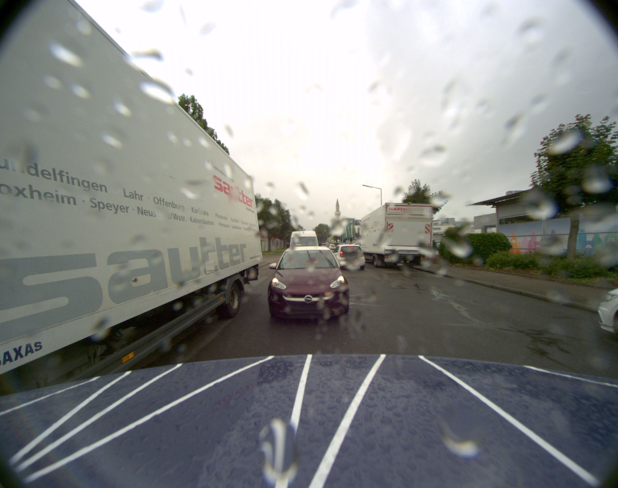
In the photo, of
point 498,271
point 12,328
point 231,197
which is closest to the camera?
point 12,328

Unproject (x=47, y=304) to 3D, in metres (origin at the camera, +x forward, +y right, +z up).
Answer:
(1.43, -1.73, -0.38)

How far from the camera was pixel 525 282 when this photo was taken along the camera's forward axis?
847cm

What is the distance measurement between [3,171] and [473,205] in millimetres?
25766

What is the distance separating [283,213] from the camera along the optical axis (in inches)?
1695

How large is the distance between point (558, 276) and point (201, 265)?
40.6 ft

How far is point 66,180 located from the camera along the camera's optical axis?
1624 mm

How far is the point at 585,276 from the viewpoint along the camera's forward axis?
25.1 feet

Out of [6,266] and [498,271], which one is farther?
[498,271]

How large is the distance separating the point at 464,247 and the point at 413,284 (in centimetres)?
745

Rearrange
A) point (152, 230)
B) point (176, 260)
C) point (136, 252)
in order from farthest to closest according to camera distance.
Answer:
point (176, 260)
point (152, 230)
point (136, 252)

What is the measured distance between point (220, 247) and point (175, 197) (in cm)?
141

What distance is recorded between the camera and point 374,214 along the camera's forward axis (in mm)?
13786

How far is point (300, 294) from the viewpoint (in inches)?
167

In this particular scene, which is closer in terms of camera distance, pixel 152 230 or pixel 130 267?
pixel 130 267

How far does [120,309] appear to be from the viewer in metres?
1.91

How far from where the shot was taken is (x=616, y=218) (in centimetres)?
1165

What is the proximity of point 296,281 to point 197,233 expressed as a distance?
2.12 metres

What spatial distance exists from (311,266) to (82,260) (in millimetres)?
4908

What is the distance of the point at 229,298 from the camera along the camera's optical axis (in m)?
4.63

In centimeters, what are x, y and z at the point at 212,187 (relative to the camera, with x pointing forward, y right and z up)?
(408, -185, 111)

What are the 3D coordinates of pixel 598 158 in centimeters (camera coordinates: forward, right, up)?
(764, 1017, 310)
